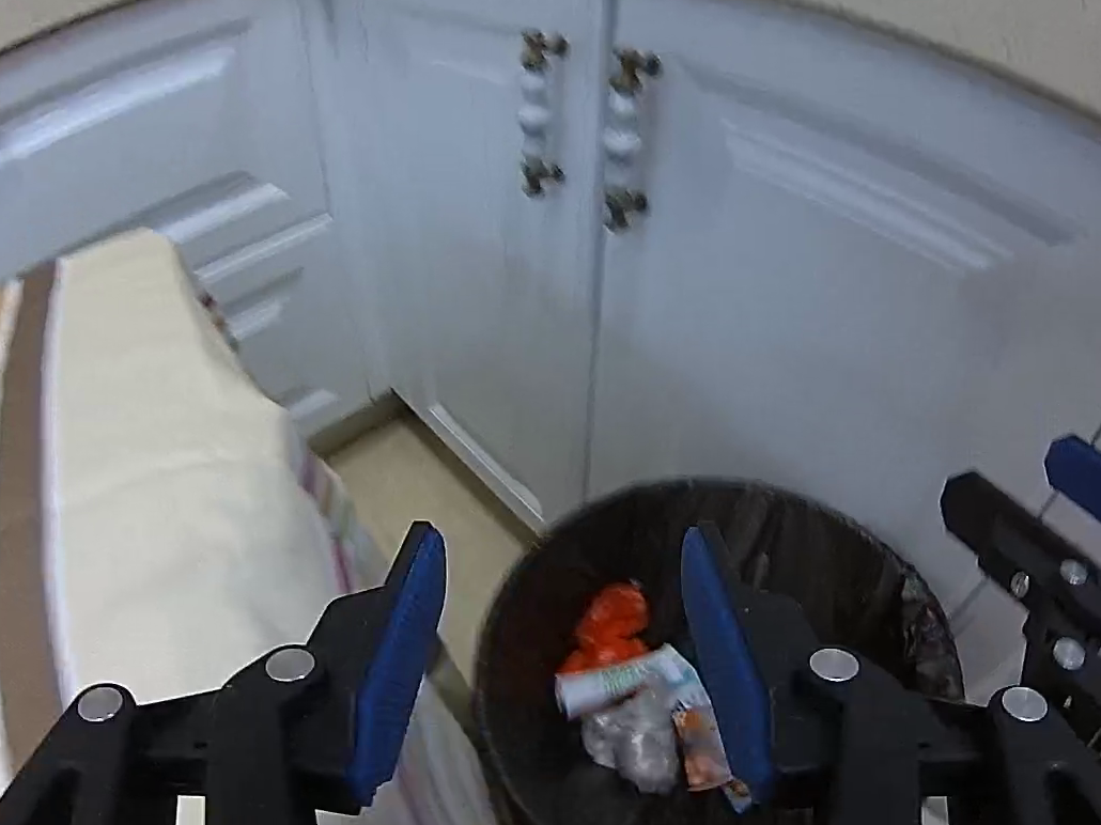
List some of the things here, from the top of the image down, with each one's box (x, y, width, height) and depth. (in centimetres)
1. orange plastic wrapper: [559, 583, 91, 91]; 41.5 cm
2. white toothpaste tube: [555, 647, 114, 73]; 37.2 cm
3. clear plastic bag: [581, 686, 99, 108]; 35.7 cm

